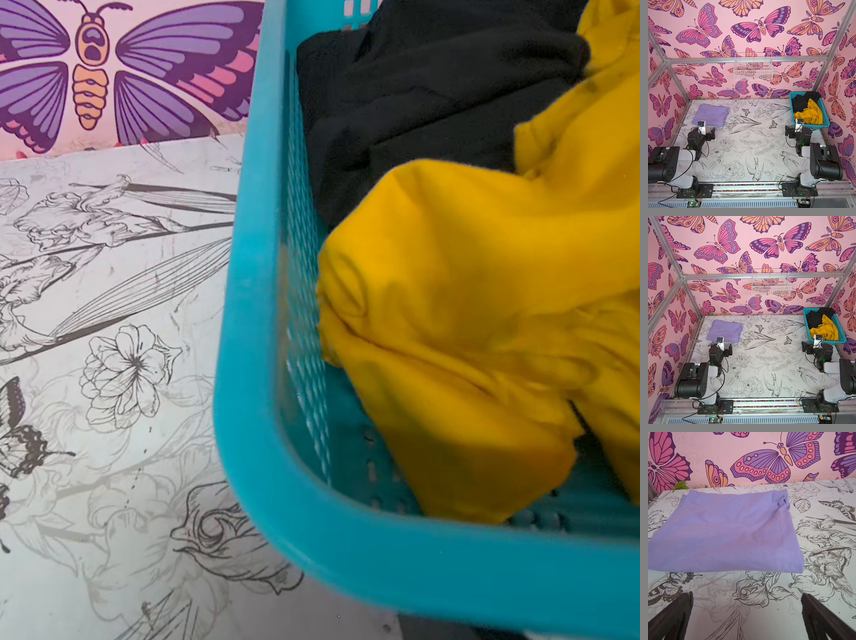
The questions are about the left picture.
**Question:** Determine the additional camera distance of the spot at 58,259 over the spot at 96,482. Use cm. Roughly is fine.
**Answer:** Roughly 9 centimetres farther from the camera.

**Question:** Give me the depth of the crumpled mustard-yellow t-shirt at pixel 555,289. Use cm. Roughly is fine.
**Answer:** Roughly 14 centimetres from the viewpoint.

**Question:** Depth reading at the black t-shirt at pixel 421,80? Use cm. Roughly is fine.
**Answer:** Its depth is about 22 centimetres.

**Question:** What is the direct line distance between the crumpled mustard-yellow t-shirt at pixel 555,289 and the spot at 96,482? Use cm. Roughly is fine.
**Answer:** Somewhere around 18 centimetres.

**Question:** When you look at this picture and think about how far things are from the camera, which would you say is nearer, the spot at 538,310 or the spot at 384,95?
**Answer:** The spot at 538,310 is in front.

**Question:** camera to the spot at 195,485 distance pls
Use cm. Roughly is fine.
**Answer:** Maybe 18 centimetres.

